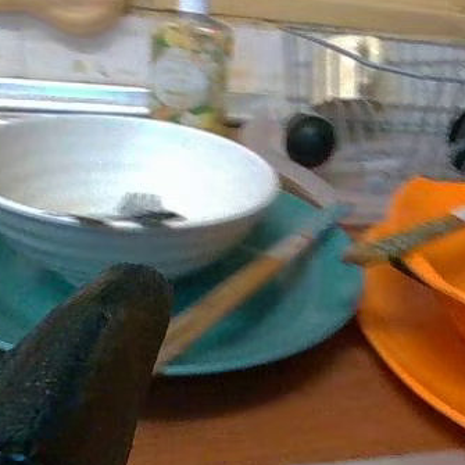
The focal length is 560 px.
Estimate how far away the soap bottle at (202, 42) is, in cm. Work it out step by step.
Physical size ≈ 7.8 cm
Endpoints: (153, 38), (232, 45)
Size in the image = √((232 - 153)² + (45 - 38)²) = 79 px
Depth = focal length · physical size / size in the image = 560 · 7.8 / 79 = 55.3 cm
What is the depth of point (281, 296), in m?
0.304
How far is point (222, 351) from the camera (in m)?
0.240
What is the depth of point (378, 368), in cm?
27.7
